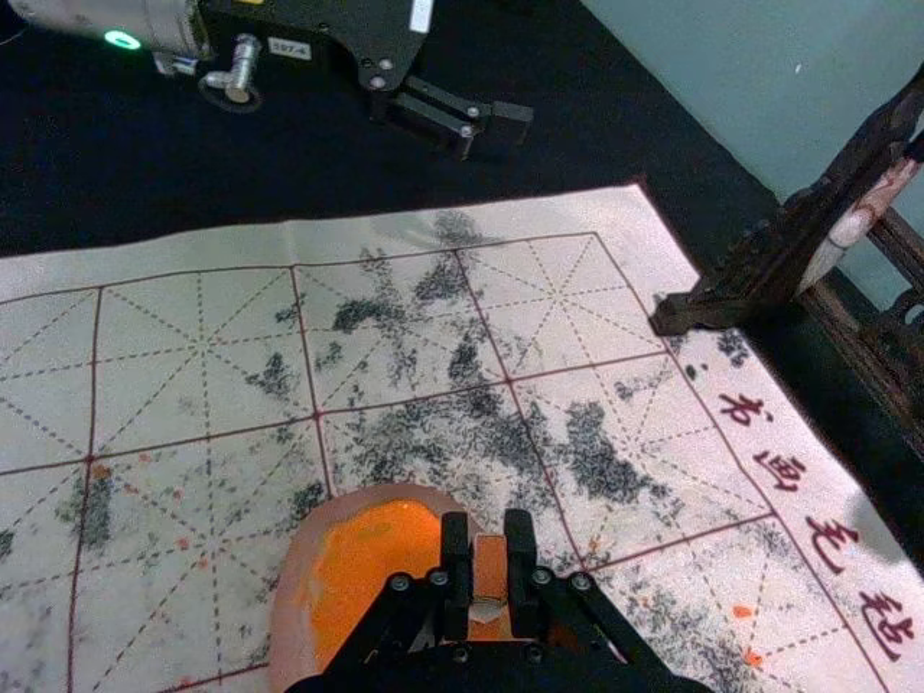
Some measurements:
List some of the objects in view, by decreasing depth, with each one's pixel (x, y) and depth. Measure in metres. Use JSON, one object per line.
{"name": "dark carved wooden stand", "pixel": [763, 272], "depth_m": 0.297}
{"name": "calligraphy practice cloth", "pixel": [173, 409], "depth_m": 0.265}
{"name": "plate with orange paint", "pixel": [342, 555], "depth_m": 0.220}

